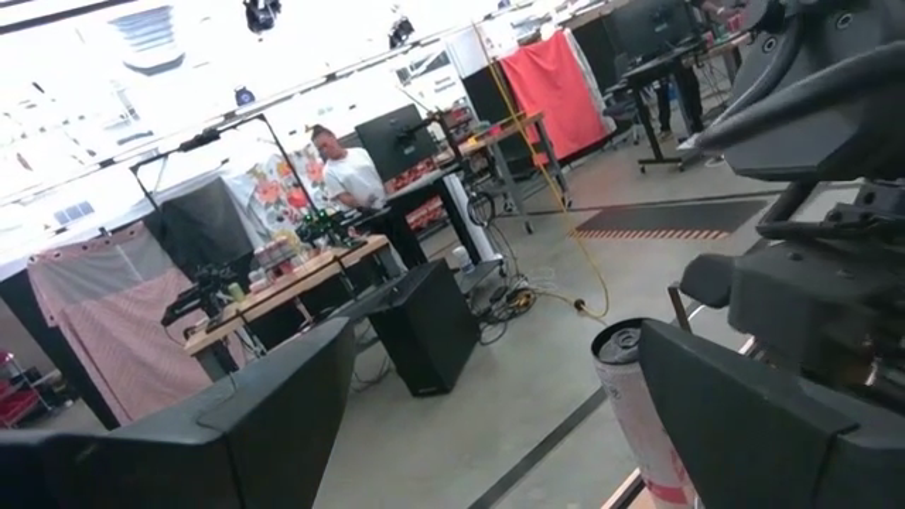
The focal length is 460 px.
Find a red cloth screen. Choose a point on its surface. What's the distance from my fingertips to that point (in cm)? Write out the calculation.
Where the fingertips would meet: at (499, 339), depth ≈ 11.0 cm
Red cloth screen: at (557, 92), depth ≈ 548.6 cm
Ahead = object depth − fingertip depth = 548.6 − 11.0 = 537.6 cm
Right of the fingertips ≈ 120.5 cm
Down from the fingertips ≈ -201.6 cm
Total distance = √(ahead² + right² + down²) = √(537.6² + 120.5² + (-201.6)²) = 586.7 cm
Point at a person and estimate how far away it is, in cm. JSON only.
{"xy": [344, 167], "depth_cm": 330.5}
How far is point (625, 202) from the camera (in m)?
4.00
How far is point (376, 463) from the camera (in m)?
2.18
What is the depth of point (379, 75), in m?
4.90
